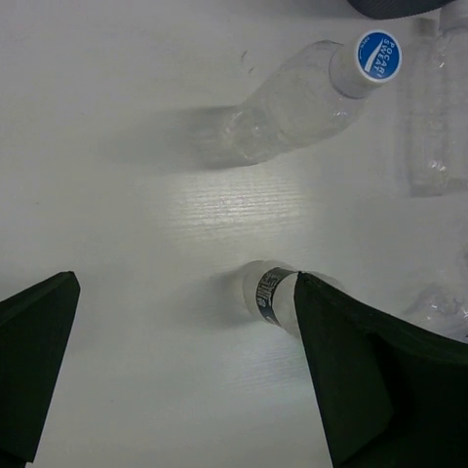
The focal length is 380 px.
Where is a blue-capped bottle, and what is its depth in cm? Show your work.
Pixel: (314, 97)
Endpoints: (286, 63), (338, 132)
Apparent size = √((338 − 286)² + (132 − 63)²) = 86 px
Physical size ≈ 5.8 cm
Distance = focal length × physical size ÷ apparent size = 380 × 5.8 ÷ 86 = 25.6 cm
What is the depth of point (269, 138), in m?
0.307
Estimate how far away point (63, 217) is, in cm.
36.5
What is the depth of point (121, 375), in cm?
37.9
